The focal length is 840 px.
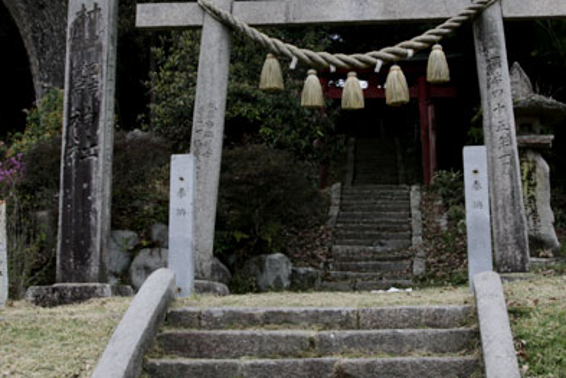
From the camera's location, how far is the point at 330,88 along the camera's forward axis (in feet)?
59.3

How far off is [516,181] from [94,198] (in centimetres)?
441

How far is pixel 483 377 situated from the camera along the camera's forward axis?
5.74 meters

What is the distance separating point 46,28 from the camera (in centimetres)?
1412

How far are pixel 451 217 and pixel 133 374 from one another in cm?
998

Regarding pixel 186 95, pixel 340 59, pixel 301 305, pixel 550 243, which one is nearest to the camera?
pixel 301 305

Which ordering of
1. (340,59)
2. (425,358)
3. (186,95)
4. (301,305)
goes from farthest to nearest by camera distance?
1. (186,95)
2. (340,59)
3. (301,305)
4. (425,358)

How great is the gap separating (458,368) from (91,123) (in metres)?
4.84

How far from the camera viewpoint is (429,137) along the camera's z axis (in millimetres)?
17924

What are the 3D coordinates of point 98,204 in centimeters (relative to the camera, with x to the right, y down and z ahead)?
(-188, 15, 885)

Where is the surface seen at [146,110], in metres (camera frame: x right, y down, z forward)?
(-3.55, -2.06, 22.29)

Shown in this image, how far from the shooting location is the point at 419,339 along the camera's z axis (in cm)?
631

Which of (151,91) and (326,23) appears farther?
(151,91)

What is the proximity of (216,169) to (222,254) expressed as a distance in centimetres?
336

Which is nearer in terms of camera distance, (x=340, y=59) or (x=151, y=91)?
(x=340, y=59)

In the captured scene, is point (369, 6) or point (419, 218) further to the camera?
point (419, 218)

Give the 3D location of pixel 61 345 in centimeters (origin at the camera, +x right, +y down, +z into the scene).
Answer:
(-165, 117, 657)

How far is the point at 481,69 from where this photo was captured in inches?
359

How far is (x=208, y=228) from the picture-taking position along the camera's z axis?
9123 mm

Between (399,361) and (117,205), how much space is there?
6.76 metres

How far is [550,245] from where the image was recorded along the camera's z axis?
12.7 m

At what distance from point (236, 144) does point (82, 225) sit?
23.6ft

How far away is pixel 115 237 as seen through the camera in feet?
38.2
